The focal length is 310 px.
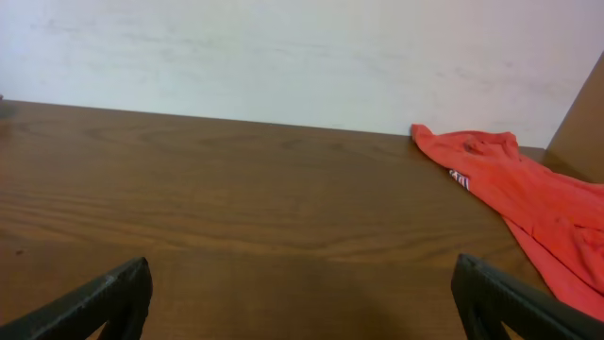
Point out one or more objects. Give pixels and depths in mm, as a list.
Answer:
- T-shirt (528, 193): 455 mm

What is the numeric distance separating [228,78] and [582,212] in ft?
1.932

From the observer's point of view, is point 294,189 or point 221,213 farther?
point 294,189

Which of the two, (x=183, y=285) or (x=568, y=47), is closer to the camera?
(x=183, y=285)

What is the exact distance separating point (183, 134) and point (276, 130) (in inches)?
6.66

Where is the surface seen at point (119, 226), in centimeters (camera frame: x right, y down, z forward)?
(-19.8, 6.3, 33.5)

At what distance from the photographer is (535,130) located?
0.607 m

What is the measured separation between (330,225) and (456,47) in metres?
0.396

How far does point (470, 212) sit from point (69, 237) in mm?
491

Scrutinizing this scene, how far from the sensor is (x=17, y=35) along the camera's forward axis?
0.530 m

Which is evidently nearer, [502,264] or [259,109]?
[502,264]

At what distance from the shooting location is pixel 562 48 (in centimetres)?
52.7

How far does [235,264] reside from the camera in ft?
1.007

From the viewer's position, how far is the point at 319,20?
1.674ft

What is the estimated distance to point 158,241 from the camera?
322mm

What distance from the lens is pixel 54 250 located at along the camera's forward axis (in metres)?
0.297

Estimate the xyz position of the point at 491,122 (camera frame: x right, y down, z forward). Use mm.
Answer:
(378, -91, 598)

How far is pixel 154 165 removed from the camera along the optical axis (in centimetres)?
44.3
